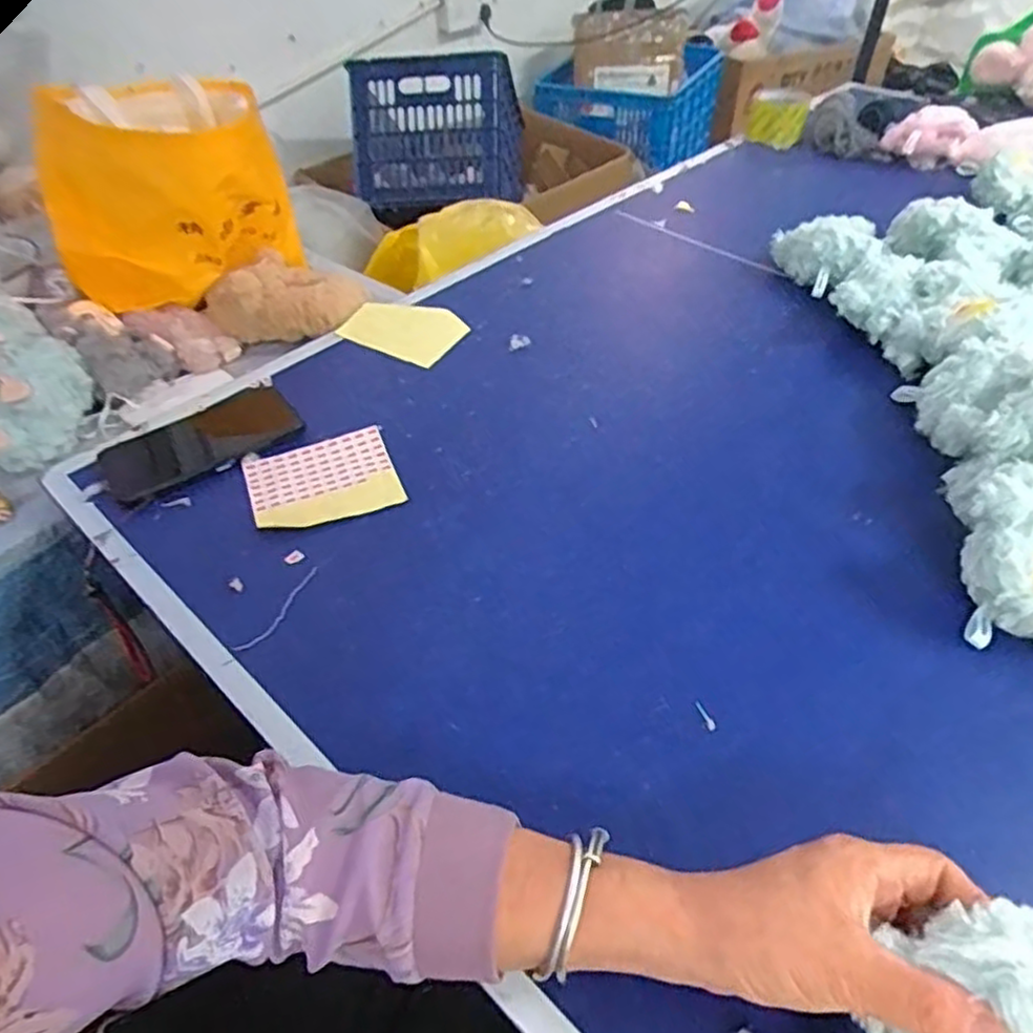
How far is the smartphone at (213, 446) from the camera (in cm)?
63.5
